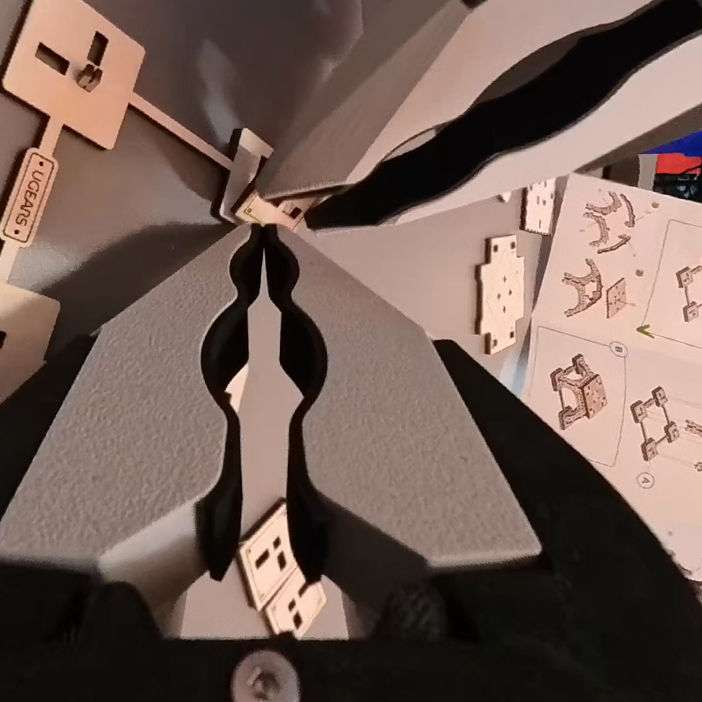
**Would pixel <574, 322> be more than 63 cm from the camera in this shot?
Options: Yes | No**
No

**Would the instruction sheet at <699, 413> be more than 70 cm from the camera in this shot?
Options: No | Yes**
No

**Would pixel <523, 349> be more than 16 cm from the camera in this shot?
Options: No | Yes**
Yes

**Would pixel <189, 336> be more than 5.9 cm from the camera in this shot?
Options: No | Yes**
Yes

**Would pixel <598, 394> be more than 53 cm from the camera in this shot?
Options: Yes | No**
No

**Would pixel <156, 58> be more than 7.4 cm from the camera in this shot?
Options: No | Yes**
Yes

